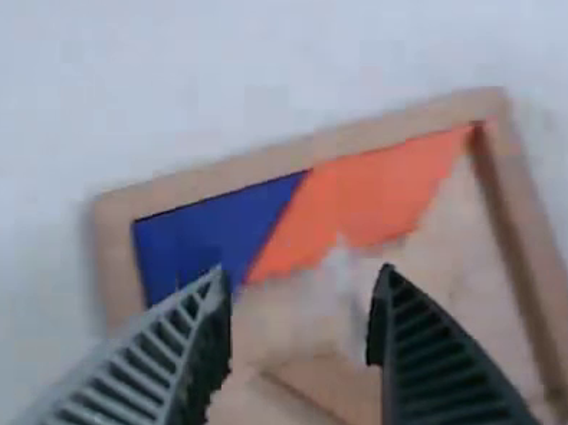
Work out how far the spot at (394, 422) is from the camera's viewpoint.
=> Approximately 0.09 m.
Please compute the straight-line distance between the spot at (48, 168) and the spot at (55, 239).
=> Approximately 0.02 m.
Estimate the real-world distance between the spot at (394, 422) and the spot at (459, 253).
=> Approximately 0.10 m.
How far into the scene is the spot at (459, 253), counting from the camera?
=> Approximately 0.19 m.
